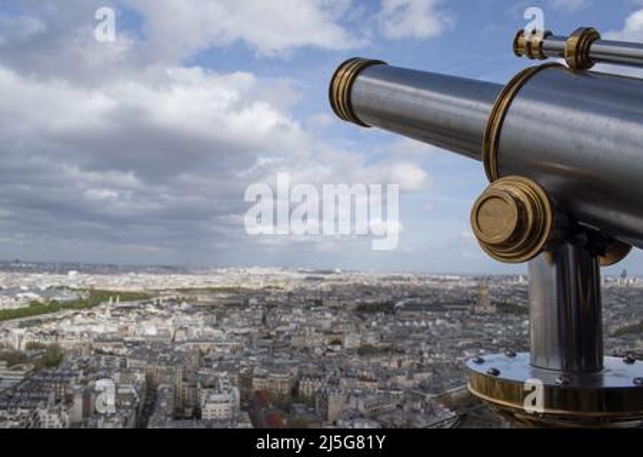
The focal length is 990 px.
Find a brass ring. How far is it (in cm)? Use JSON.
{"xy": [500, 117], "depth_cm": 108.0}
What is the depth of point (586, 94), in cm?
102.3
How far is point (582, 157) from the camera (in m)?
0.99
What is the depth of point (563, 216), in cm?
103.5
